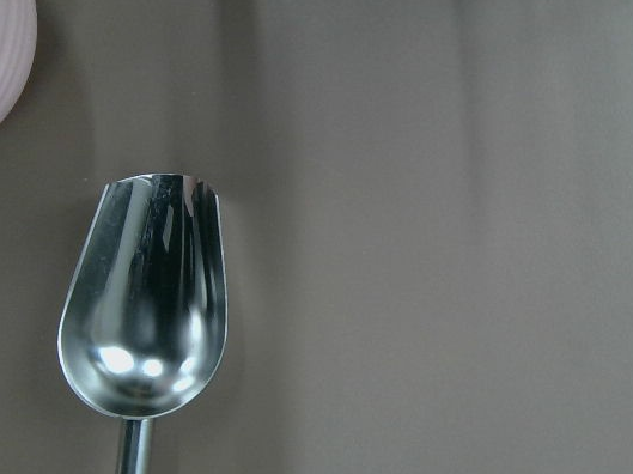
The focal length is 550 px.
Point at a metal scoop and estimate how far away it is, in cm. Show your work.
Pixel: (142, 314)
Endpoints: (57, 337), (208, 380)
Span in the image = sqrt((208 - 57)^2 + (380 - 337)^2) = 157 px
True span: about 9.0 cm
Distance = focal length * true span / span in the image = 550 * 9.0 / 157 = 31.5 cm
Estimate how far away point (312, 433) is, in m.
0.362
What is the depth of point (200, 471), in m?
0.364
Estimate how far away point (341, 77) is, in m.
0.350
